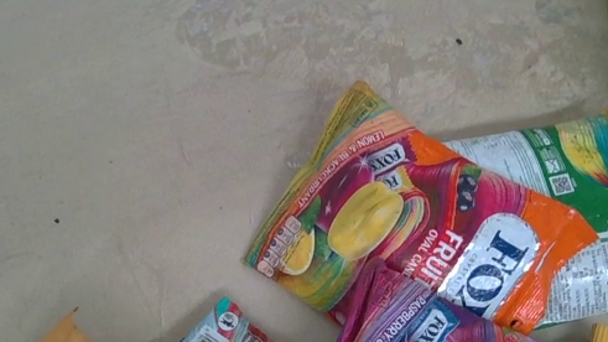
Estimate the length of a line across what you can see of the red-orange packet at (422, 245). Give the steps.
Physical size ≈ 16.5 cm
Opposite edges: (300, 171), (541, 317)
Size in the image = √((541 − 300)² + (317 − 171)²) = 282 px
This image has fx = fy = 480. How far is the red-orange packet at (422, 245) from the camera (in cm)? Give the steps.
Depth = focal length × physical size / size in the image = 480 × 16.5 / 282 = 28.1 cm
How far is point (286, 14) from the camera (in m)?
0.37
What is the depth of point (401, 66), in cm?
35.4
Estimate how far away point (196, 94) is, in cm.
34.7
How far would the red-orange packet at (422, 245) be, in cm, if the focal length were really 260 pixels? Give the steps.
Depth = focal length × physical size / size in the image = 260 × 16.5 / 282 = 15.2 cm
